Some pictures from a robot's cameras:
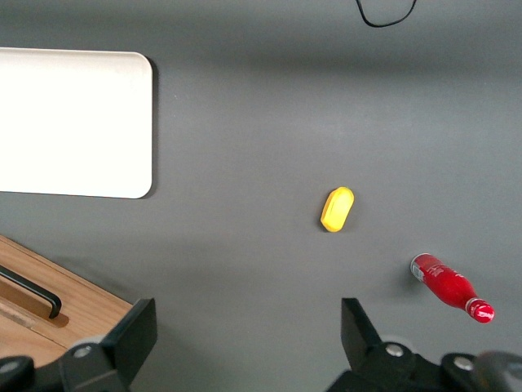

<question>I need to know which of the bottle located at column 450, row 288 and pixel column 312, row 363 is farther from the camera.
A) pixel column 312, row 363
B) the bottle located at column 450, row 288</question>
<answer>A) pixel column 312, row 363</answer>
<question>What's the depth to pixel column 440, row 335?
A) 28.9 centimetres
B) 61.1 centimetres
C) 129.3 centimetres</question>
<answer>B) 61.1 centimetres</answer>
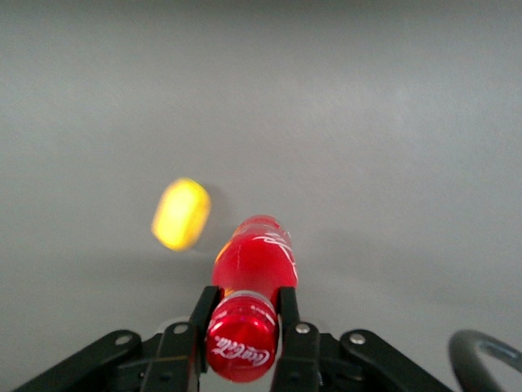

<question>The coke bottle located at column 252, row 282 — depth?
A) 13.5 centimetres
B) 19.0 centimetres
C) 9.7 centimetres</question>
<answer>A) 13.5 centimetres</answer>
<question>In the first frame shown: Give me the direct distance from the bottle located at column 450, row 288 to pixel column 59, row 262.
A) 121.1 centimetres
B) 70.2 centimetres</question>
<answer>B) 70.2 centimetres</answer>
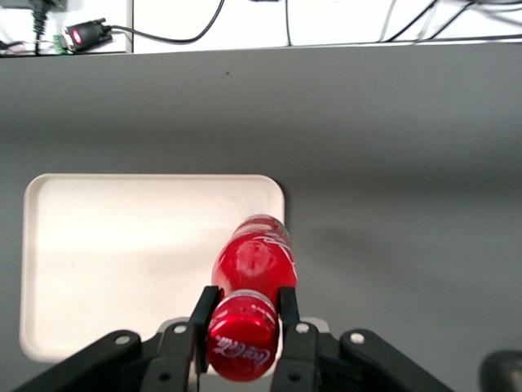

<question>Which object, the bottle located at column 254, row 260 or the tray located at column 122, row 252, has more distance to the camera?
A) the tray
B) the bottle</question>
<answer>A) the tray</answer>
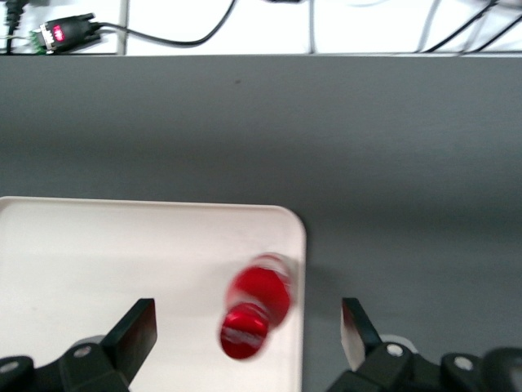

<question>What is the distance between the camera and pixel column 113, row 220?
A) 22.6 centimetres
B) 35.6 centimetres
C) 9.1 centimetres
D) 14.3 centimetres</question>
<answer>B) 35.6 centimetres</answer>
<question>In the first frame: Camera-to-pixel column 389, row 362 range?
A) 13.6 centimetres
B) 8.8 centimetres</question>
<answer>B) 8.8 centimetres</answer>
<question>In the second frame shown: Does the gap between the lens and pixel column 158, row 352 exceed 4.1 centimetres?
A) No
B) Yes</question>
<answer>B) Yes</answer>
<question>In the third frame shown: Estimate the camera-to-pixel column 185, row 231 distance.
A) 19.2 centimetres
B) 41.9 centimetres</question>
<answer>B) 41.9 centimetres</answer>
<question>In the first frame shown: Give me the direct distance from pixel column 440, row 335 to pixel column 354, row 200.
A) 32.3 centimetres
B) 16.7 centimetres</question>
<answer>A) 32.3 centimetres</answer>
